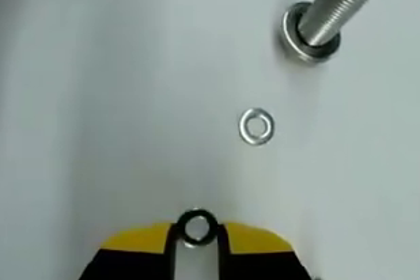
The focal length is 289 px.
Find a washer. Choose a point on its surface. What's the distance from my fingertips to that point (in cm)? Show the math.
Where the fingertips would meet: pixel (191, 230), depth ≈ 12.5 cm
Washer: pixel (256, 127), depth ≈ 14.8 cm
Ahead = object depth - fingertip depth = 14.8 - 12.5 = 2.3 cm
Right of the fingertips ≈ 3.4 cm
Down from the fingertips ≈ -4.7 cm
Straight-line distance = sqrt(ahead^2 + right^2 + down^2) = sqrt(2.3^2 + 3.4^2 + (-4.7)^2) = 6.2 cm
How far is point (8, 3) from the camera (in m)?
0.171
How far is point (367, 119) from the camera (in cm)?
14.9
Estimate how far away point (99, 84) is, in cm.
15.5
